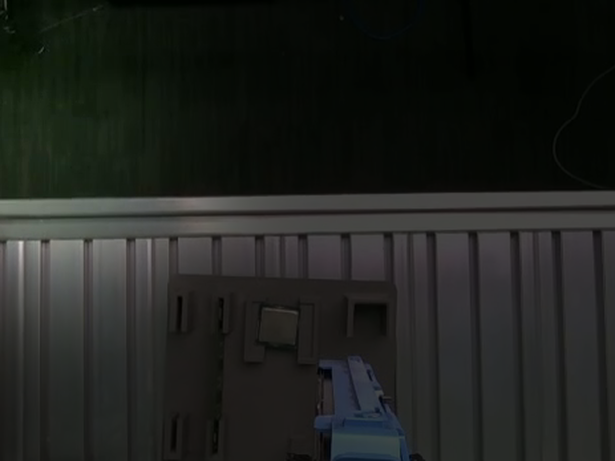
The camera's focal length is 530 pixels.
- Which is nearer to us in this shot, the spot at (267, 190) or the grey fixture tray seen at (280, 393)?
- The grey fixture tray seen at (280, 393).
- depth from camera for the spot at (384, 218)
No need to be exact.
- About 0.5 meters.
